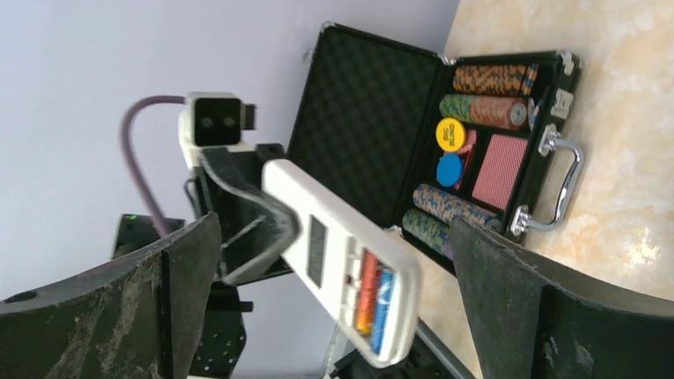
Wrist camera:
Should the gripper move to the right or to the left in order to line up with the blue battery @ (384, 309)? right
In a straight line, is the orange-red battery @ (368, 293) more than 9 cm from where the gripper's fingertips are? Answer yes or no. no
